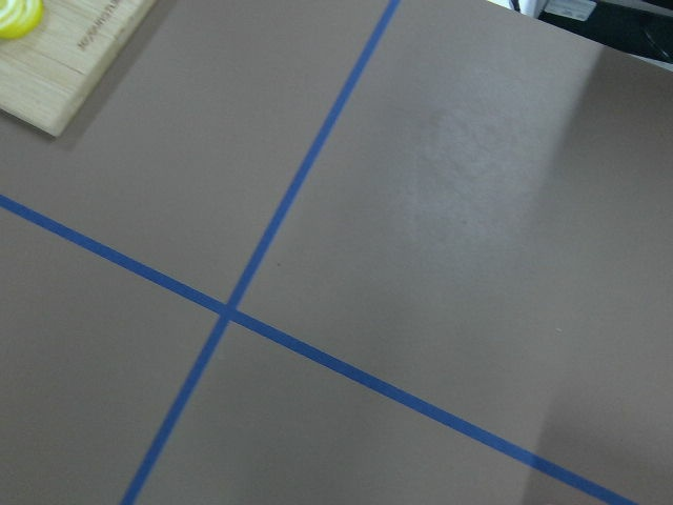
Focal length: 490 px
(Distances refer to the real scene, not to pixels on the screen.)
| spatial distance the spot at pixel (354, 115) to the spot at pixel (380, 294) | 17.7 cm |
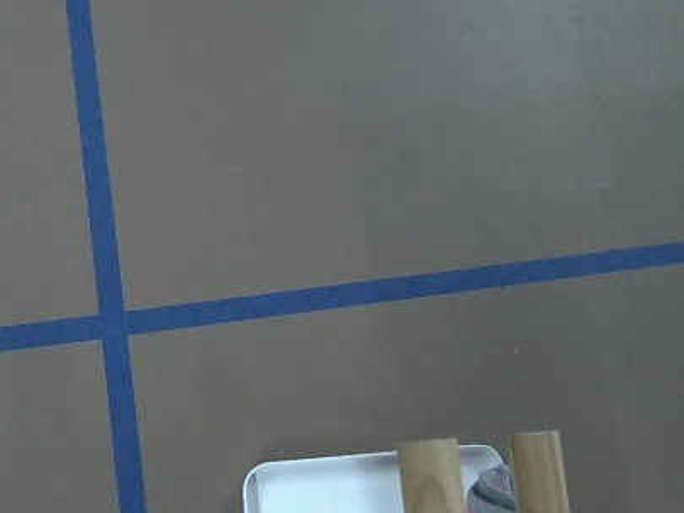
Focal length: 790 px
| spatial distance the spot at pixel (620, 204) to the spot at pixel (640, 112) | 5.0 cm |
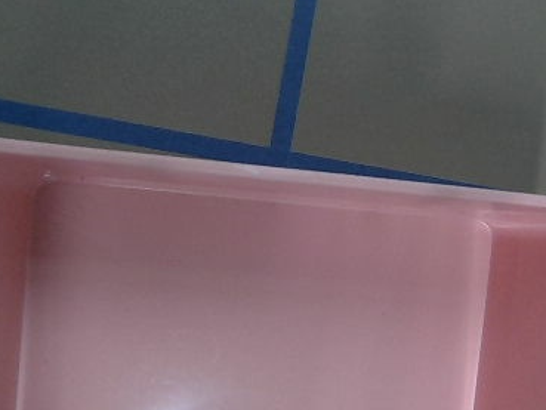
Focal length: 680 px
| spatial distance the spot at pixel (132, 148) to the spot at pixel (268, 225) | 7.2 cm |
